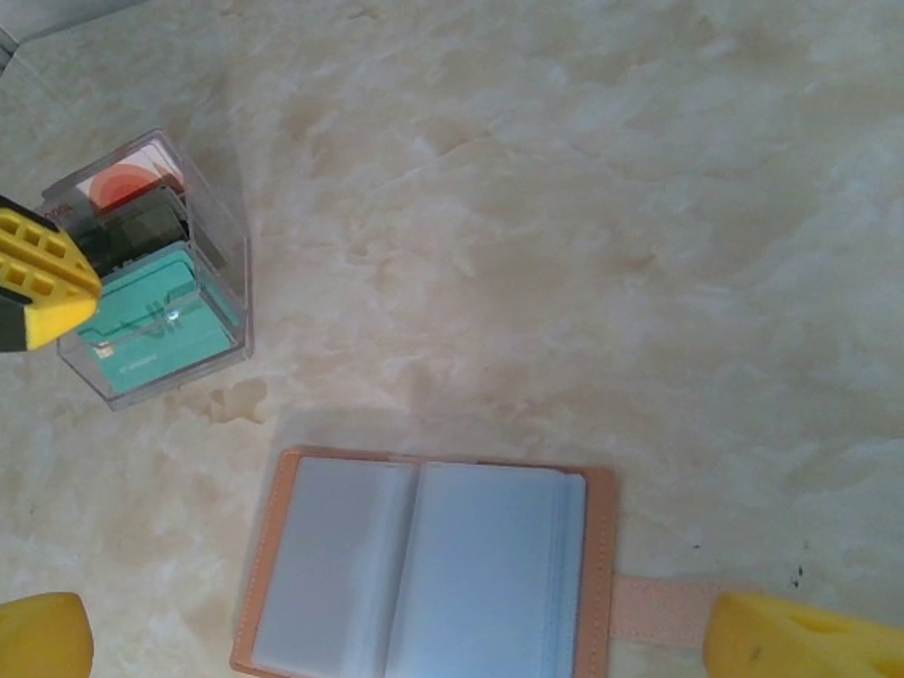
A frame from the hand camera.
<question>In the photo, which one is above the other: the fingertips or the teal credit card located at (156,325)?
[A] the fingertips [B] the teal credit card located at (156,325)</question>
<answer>B</answer>
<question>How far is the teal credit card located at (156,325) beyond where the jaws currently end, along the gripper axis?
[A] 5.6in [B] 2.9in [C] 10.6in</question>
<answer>C</answer>
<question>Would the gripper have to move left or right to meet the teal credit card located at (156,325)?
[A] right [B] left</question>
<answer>B</answer>
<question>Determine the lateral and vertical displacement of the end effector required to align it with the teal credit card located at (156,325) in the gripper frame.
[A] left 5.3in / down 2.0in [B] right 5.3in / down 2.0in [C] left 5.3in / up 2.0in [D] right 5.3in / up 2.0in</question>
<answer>A</answer>
